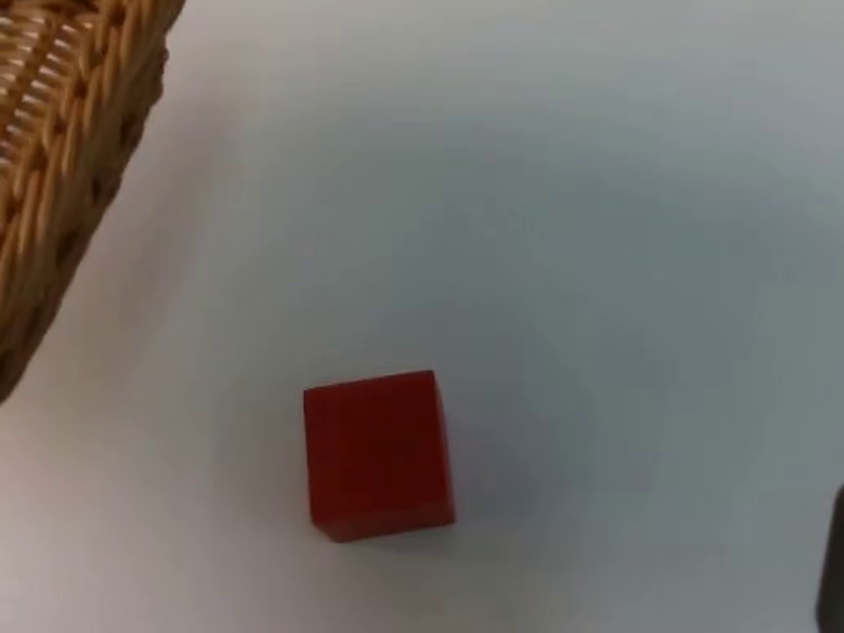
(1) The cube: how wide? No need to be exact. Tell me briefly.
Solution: In reality, the cube is 5 cm wide.
